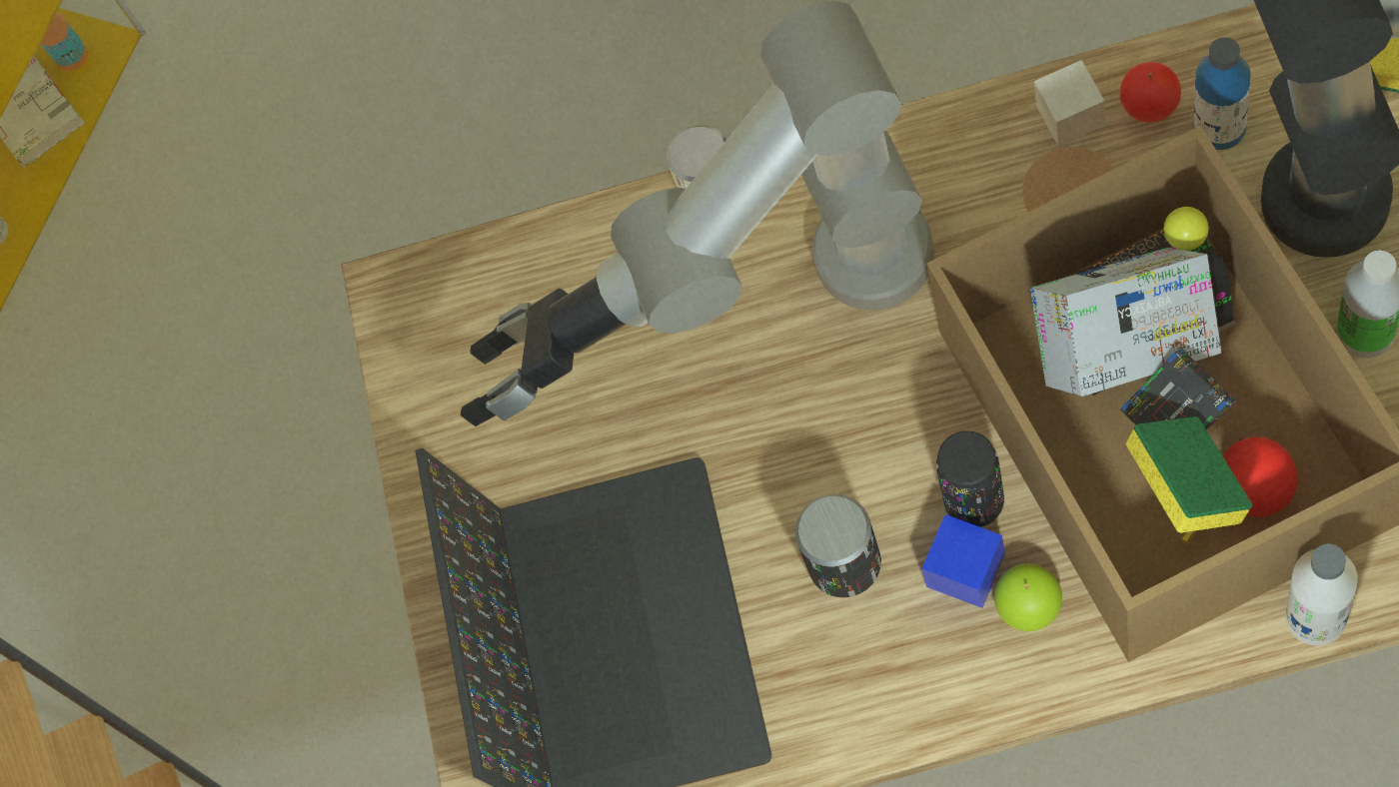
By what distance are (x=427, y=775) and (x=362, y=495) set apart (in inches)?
17.05

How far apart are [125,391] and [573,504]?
4.584 ft

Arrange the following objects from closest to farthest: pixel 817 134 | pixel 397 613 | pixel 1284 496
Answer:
pixel 817 134
pixel 1284 496
pixel 397 613

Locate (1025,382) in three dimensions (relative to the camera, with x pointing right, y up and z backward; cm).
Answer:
(33.3, 1.2, -253.4)

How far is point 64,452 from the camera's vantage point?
371.5 cm

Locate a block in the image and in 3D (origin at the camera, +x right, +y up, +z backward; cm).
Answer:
(1069, 103), at (38.6, 30.2, -258.6)

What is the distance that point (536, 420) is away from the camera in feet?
8.56

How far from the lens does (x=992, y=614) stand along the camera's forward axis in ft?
8.04

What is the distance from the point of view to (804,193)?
2.66 m

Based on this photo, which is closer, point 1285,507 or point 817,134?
point 817,134

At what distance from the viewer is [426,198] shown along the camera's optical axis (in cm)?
377.7

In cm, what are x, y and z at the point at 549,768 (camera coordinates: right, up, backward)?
(-14.9, -37.1, -245.2)

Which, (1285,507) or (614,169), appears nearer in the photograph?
(1285,507)

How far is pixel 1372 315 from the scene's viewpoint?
7.842 ft

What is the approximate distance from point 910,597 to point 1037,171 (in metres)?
0.48

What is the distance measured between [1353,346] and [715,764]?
75.7 cm

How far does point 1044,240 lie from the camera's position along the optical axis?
2.47 metres

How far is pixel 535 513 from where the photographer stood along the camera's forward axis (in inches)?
100.71

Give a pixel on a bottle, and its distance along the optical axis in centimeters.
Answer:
(1321,595), 226.5 centimeters
